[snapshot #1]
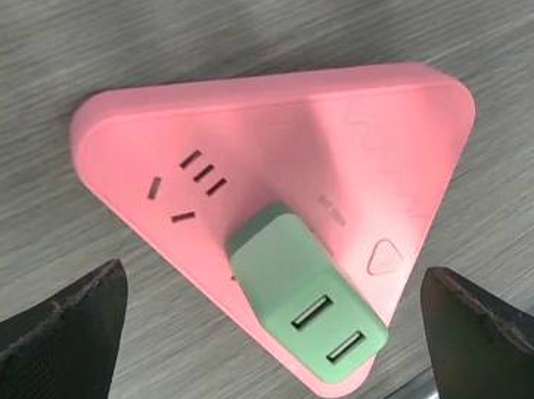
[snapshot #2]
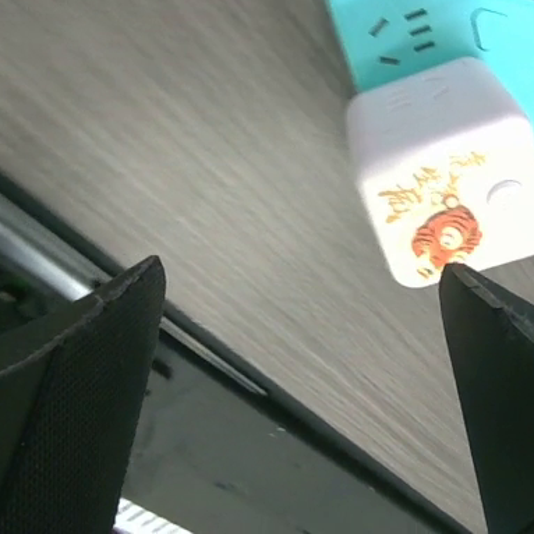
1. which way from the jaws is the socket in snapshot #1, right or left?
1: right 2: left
1: right
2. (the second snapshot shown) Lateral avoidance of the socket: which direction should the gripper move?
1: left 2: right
1: left
